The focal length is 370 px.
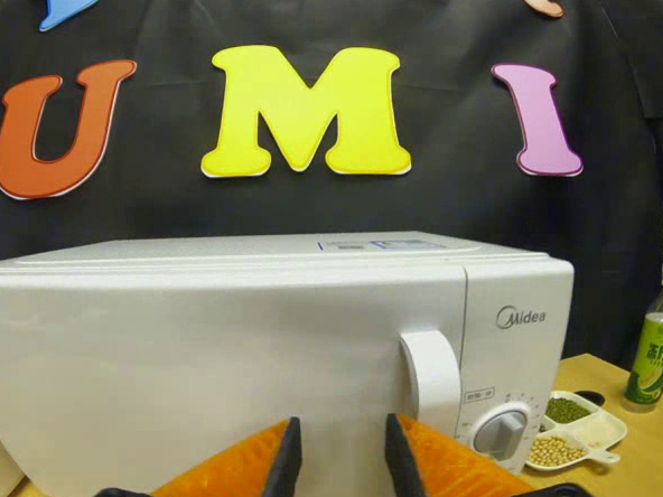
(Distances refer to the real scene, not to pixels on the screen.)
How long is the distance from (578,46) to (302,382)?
1021 millimetres

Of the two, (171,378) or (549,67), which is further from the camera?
(549,67)

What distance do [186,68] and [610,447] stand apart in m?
0.866

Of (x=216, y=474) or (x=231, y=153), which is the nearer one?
(x=216, y=474)

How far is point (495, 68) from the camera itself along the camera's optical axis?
0.579m

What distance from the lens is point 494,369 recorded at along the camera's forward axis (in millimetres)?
163

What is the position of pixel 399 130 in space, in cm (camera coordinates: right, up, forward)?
(11.2, 22.8, 56.9)

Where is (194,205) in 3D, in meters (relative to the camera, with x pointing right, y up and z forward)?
(-0.215, 0.078, 0.529)

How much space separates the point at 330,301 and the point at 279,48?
60.3 centimetres

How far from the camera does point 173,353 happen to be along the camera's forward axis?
148mm

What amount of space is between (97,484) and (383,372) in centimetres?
21.5

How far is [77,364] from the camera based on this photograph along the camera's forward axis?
5.65 inches

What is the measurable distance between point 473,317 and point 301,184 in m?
0.437

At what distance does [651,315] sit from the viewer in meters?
0.294

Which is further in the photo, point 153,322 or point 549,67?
point 549,67

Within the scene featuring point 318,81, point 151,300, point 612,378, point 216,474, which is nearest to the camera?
point 216,474

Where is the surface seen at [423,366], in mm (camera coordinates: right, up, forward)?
(39, -56, 140)

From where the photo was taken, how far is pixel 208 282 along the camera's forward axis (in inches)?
5.89

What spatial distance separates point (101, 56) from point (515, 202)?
0.846 m

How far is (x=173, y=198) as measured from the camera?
52.2cm

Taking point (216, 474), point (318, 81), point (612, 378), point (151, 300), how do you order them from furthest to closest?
point (318, 81), point (612, 378), point (151, 300), point (216, 474)

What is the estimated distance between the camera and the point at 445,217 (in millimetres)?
572

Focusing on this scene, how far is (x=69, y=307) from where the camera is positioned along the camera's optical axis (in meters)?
0.142
